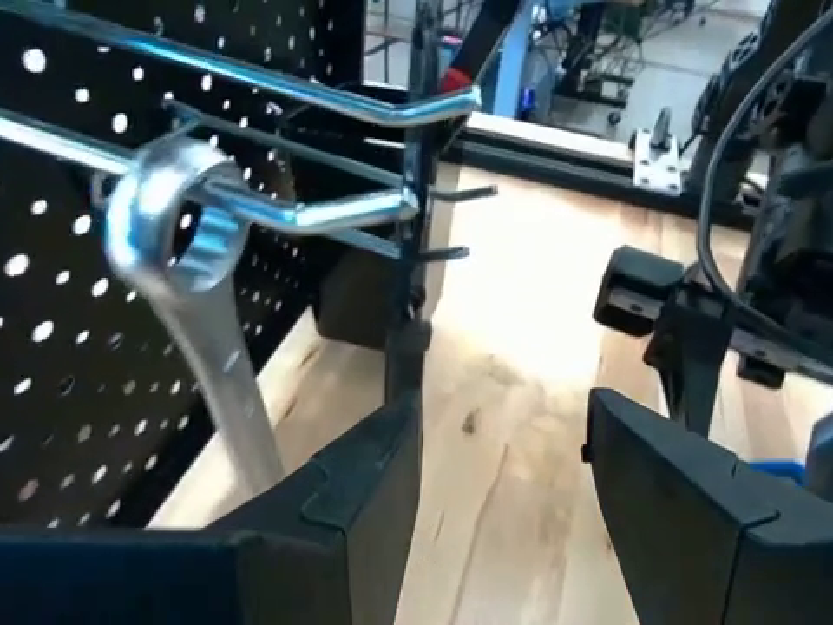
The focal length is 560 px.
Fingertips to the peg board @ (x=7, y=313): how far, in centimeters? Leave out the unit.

16.5

